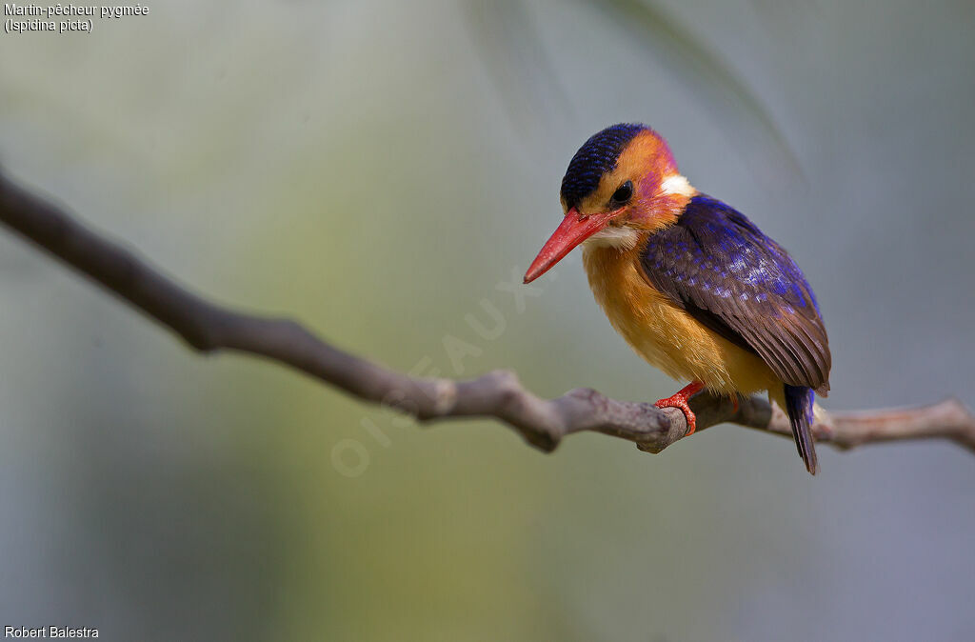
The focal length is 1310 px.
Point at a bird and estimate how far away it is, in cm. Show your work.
Position in the image: (691, 281)
Endpoints: (574, 155), (817, 469)
Apparent span = sqrt((817 - 574)^2 + (469 - 155)^2) = 397 px
Actual span: about 9.5 cm
Distance = focal length * actual span / apparent span = 1310 * 9.5 / 397 = 31.3 cm
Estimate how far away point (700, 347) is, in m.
0.311
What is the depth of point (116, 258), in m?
0.181
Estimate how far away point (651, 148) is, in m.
0.322
